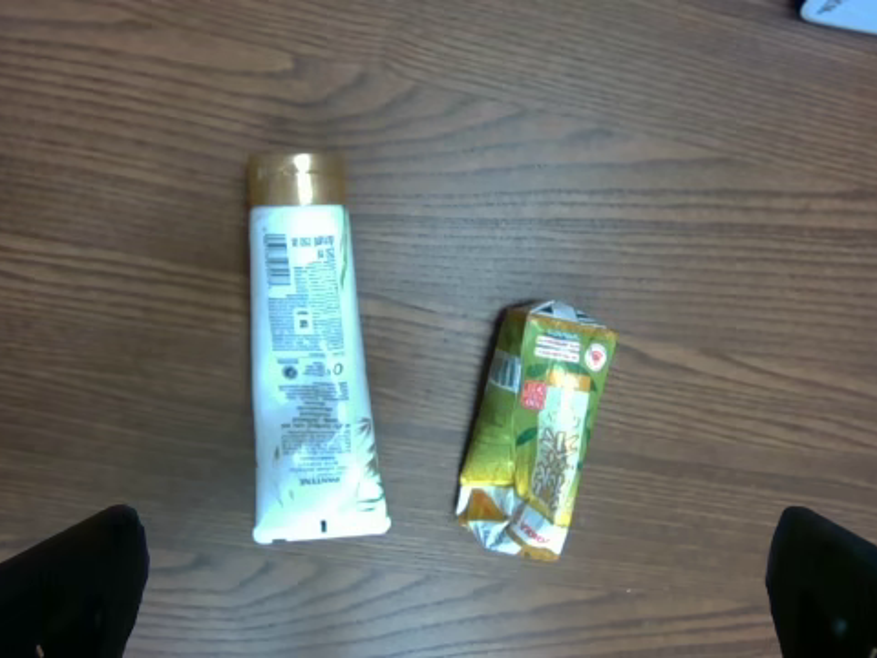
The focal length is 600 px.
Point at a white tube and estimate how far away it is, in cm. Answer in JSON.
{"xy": [320, 487], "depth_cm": 32.4}
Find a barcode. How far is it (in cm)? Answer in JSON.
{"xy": [274, 238], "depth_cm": 29.0}
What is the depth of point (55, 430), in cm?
32.1
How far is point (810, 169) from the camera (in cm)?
37.2
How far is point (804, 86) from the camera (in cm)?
36.7
